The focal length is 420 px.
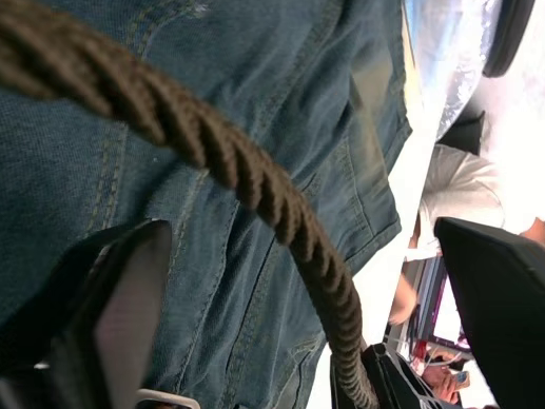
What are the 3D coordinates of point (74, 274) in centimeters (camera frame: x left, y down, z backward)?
(3.2, 1.1, -6.9)

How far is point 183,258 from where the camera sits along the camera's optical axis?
0.182 m

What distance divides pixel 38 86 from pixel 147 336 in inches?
1.92

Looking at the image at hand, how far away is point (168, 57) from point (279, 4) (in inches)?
2.99

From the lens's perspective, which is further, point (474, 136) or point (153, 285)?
point (474, 136)

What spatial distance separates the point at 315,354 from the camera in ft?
1.173

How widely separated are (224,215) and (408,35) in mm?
330

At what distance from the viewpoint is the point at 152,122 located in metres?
0.066

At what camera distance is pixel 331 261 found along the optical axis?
81 mm

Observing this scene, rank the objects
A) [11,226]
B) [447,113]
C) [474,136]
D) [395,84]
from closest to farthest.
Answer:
1. [11,226]
2. [395,84]
3. [447,113]
4. [474,136]

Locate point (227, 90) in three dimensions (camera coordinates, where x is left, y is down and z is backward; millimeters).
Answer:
(20, -51, -188)

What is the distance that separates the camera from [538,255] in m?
0.071

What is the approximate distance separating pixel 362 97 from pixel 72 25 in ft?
0.936

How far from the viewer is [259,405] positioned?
0.261 metres

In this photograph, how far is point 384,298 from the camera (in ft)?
1.760

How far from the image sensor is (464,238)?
0.294ft

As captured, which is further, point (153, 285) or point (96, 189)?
point (96, 189)

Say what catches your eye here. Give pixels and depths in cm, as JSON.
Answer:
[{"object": "strap", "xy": [212, 149], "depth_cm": 6.8}]
